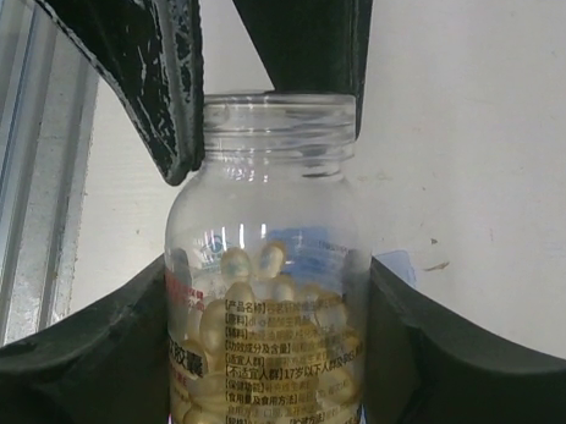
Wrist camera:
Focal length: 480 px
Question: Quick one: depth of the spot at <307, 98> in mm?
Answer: Around 99 millimeters.

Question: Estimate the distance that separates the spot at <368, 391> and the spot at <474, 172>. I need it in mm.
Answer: About 231 millimeters, straight-line.

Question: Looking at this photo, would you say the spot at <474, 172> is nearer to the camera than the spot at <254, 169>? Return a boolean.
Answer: false

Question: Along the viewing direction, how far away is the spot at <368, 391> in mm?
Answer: Close to 121 millimeters.

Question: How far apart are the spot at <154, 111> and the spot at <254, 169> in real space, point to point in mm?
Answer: About 28 millimeters, straight-line.

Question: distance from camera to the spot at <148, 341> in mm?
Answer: The depth is 101 millimeters.

